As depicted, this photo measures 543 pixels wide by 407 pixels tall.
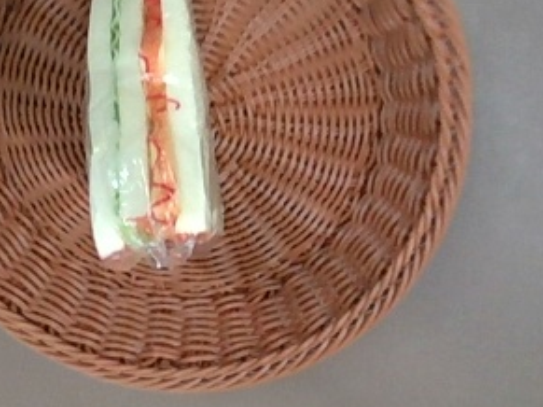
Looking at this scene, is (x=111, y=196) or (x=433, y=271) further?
(x=433, y=271)

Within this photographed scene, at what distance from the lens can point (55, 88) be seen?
387 mm

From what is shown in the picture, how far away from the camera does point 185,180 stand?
30.1cm

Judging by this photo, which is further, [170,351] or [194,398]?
[194,398]

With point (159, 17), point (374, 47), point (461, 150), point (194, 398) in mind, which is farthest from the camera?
point (194, 398)

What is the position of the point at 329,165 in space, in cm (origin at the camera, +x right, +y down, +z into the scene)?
(3.1, -2.2, 40.7)

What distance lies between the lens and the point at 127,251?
0.298 m

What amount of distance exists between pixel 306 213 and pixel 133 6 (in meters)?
0.151

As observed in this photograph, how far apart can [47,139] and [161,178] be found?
128 millimetres

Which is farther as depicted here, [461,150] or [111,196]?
[461,150]

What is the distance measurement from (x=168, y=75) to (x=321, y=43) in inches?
3.95

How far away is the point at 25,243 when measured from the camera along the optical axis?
16.18 inches

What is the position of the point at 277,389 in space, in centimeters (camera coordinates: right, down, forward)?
(0.2, 11.7, 46.5)

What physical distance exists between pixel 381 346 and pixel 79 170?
0.697 ft

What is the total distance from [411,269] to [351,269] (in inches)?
1.43

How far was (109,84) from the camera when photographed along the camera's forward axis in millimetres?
323

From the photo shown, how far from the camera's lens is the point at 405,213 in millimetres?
384

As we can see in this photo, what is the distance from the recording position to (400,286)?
38.3 centimetres

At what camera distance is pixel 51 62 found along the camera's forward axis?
0.383 metres

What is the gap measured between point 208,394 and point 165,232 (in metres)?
0.203

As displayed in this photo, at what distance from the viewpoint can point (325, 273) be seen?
0.415 meters

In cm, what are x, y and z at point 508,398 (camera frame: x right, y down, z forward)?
(14.6, 12.1, 46.9)

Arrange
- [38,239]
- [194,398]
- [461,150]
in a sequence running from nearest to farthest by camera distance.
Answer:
[461,150] < [38,239] < [194,398]
